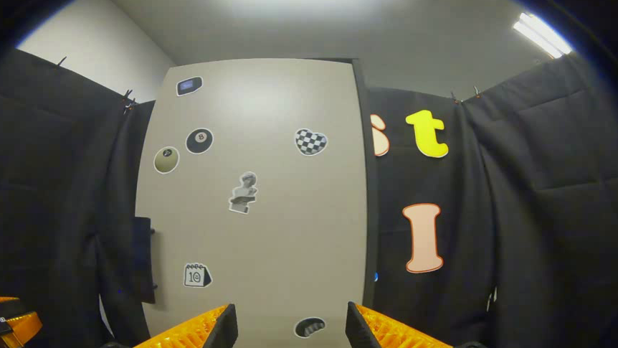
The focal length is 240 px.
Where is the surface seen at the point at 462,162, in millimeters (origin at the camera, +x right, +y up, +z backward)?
(660, 88, -825)

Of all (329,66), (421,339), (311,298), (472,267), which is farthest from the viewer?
(472,267)

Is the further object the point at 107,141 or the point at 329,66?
the point at 107,141

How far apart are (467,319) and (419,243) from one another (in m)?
0.45

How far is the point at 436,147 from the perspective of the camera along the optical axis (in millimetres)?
884

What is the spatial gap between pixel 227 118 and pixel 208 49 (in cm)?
212.8

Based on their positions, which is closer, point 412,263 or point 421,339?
point 421,339

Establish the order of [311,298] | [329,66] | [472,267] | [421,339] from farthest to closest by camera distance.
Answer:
[472,267] > [329,66] > [311,298] > [421,339]

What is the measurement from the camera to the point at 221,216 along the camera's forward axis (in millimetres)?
271

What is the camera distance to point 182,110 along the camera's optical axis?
1.038 feet

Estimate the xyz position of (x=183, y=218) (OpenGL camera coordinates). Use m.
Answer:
(-0.168, -0.062, -0.267)

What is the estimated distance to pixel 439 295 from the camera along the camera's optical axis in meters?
0.65

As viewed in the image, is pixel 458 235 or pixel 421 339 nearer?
pixel 421 339

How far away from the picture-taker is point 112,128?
75.5 centimetres

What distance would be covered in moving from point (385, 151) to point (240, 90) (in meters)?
0.70

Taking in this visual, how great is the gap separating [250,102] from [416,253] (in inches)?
30.37

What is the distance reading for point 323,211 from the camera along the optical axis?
291mm

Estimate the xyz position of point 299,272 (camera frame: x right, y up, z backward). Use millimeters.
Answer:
(-11, -140, -264)

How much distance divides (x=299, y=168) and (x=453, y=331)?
0.95 metres

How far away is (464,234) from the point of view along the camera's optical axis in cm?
70.4

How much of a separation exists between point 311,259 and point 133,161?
0.85 m

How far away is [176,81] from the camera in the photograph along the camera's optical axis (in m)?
0.33

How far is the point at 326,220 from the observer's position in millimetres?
289
